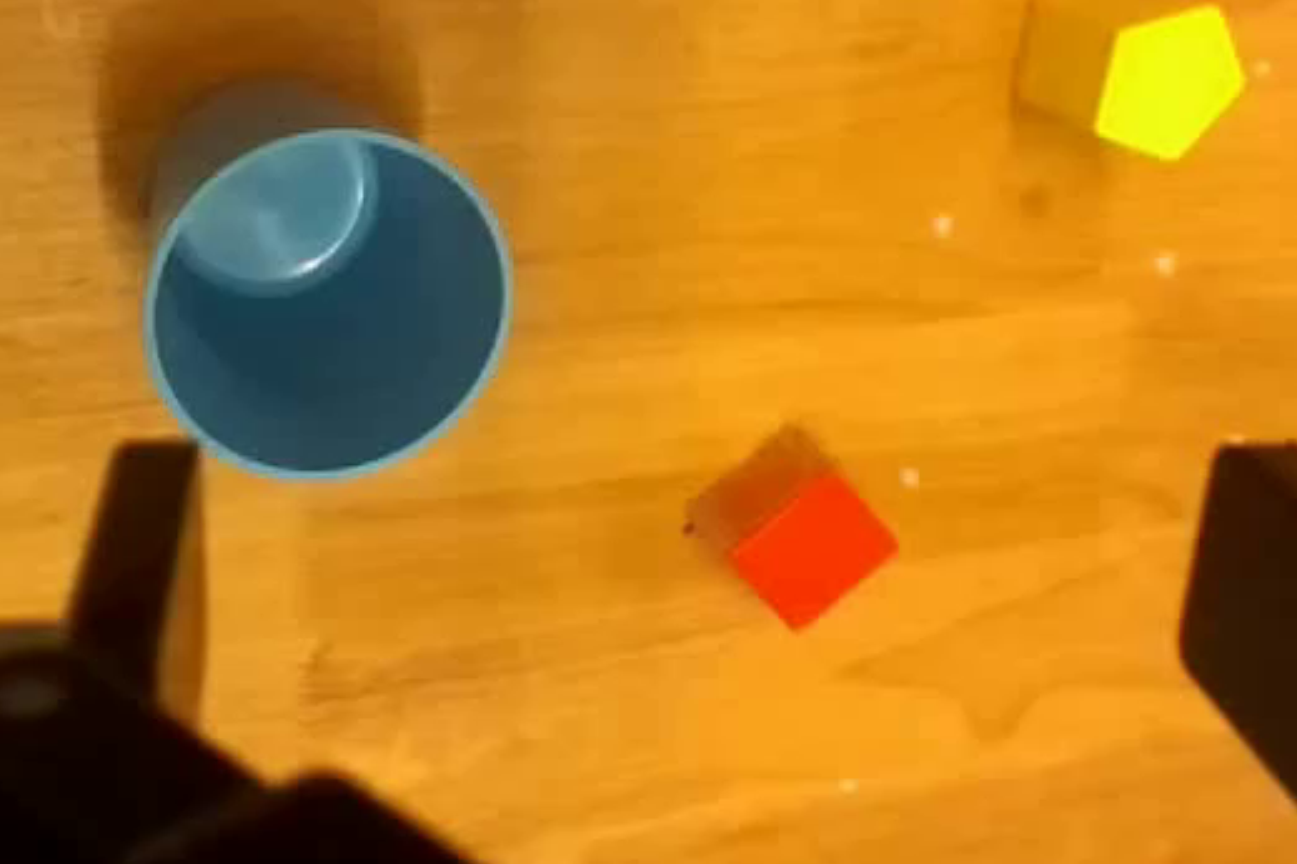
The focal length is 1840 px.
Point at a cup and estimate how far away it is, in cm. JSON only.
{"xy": [329, 274], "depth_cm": 48.0}
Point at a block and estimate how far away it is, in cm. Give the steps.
Location: (1130, 48)
Edge pixels: (1027, 21), (1232, 101)
Span in pixels = √((1232 − 1027)² + (101 − 21)²) = 220 px
Physical span ≈ 5.6 cm
Distance = focal length × physical span ÷ span in pixels = 1840 × 5.6 ÷ 220 = 46.8 cm
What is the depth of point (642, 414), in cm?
51.7
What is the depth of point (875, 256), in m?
0.515
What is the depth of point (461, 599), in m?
0.527
